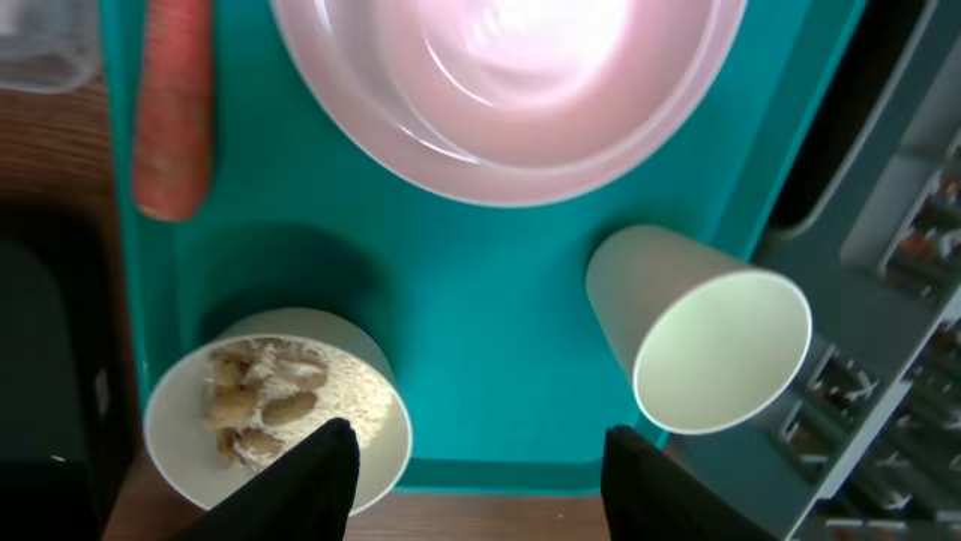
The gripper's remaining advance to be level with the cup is one hundred twenty-three millimetres.
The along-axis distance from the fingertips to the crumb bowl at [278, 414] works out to one hundred twenty-one millimetres.
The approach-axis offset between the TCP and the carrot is one hundred twenty millimetres.
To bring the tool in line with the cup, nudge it right.
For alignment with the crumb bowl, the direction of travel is left.
